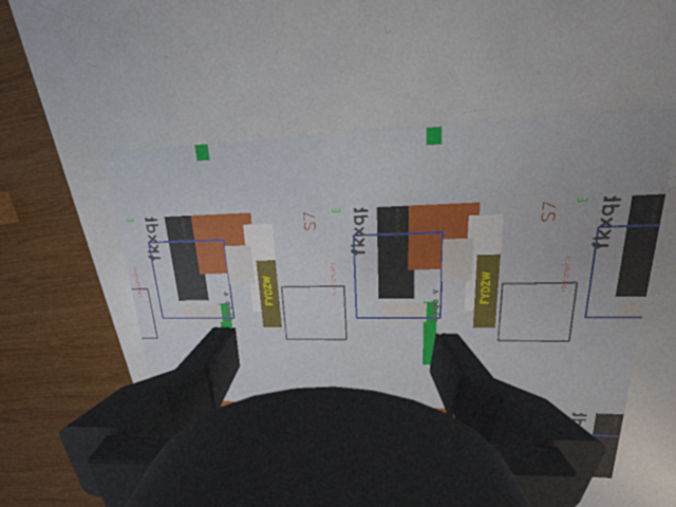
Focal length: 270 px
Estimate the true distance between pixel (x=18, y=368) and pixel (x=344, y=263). 195.3 centimeters
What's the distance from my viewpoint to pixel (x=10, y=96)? 100.3 centimeters
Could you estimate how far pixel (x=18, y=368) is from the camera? 126.5 centimeters
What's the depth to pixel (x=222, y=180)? 15.2 centimeters
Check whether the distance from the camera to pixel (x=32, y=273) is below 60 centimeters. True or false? false
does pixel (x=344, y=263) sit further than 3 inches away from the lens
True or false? true
